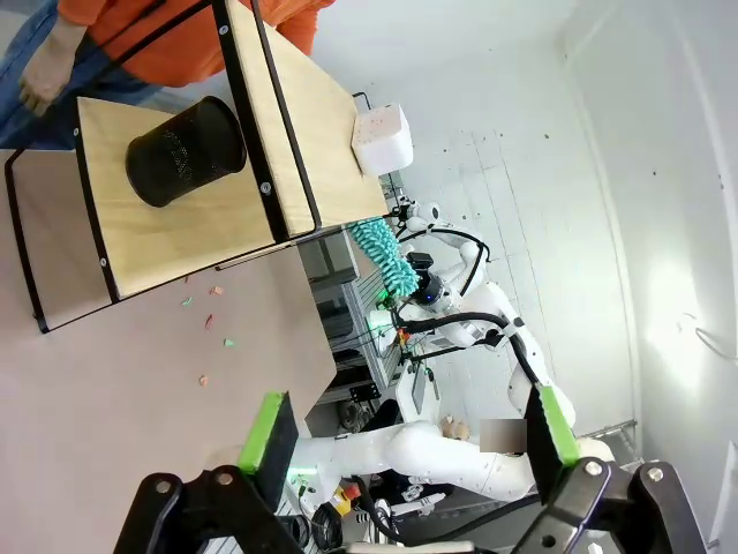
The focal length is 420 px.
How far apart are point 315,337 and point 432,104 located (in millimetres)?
2806

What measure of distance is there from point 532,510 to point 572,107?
339.1 centimetres

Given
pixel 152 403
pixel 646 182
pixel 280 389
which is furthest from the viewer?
pixel 646 182

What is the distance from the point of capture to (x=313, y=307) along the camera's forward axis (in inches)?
44.47

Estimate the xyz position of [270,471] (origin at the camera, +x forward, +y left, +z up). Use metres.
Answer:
(0.105, 0.027, -0.052)

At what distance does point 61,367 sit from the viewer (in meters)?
0.383

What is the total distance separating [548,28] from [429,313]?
2.786 metres

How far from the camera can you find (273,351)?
87.1 centimetres

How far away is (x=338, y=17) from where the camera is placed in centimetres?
228.1

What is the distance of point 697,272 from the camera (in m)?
1.933

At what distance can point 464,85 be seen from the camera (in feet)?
10.358

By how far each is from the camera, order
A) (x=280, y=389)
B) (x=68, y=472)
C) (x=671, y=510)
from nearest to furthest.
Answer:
(x=671, y=510), (x=68, y=472), (x=280, y=389)

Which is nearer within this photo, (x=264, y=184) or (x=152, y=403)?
(x=264, y=184)

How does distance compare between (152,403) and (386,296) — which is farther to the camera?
(386,296)

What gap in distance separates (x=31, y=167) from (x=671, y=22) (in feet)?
7.666

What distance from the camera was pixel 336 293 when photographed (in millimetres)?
2077

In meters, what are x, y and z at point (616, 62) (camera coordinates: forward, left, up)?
(2.059, -1.553, 1.387)

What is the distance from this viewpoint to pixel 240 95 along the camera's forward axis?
0.267m

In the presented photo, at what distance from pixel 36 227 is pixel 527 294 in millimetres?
3530

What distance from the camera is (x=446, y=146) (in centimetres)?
332.5

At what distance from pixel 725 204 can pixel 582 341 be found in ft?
7.046

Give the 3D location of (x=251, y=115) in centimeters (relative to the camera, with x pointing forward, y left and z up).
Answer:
(26.6, 8.2, 11.5)

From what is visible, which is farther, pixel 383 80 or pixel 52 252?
pixel 383 80
